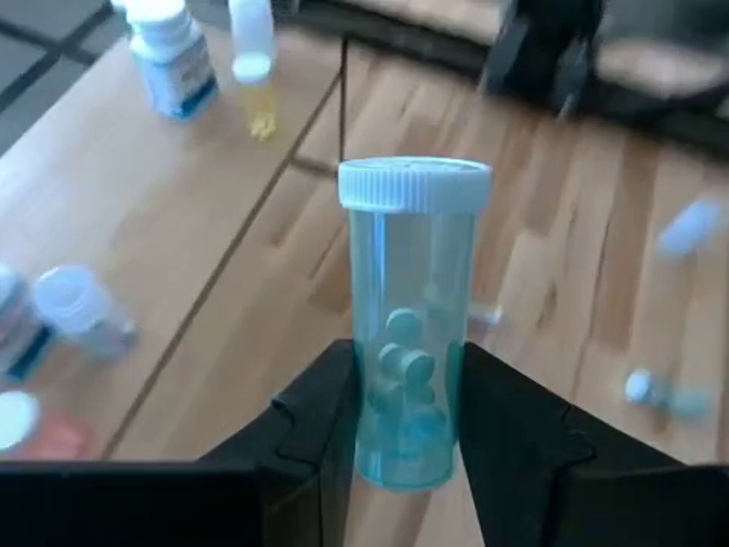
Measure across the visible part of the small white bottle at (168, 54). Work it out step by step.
True span ≈ 5.0 cm
Edge pixels: (139, 66), (203, 41)
Apparent span = sqrt((203 - 139)^2 + (66 - 41)^2) = 69 px
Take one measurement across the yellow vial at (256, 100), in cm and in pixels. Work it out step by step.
True span ≈ 6.6 cm
Edge pixels: (250, 52), (261, 140)
Apparent span = sqrt((261 - 250)^2 + (140 - 52)^2) = 89 px
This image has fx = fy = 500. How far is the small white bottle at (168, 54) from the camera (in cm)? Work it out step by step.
Distance from the camera = focal length * true span / apparent span = 500 * 5.0 / 69 = 36.2 cm
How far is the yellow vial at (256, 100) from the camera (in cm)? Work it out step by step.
Distance from the camera = focal length * true span / apparent span = 500 * 6.6 / 89 = 37.1 cm
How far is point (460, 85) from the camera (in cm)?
64.7
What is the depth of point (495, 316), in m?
0.487
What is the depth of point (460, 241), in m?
0.092
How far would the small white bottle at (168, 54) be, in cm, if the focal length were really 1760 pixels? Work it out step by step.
Distance from the camera = focal length * true span / apparent span = 1760 * 5.0 / 69 = 127.5 cm
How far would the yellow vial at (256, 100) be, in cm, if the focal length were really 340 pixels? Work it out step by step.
Distance from the camera = focal length * true span / apparent span = 340 * 6.6 / 89 = 25.2 cm
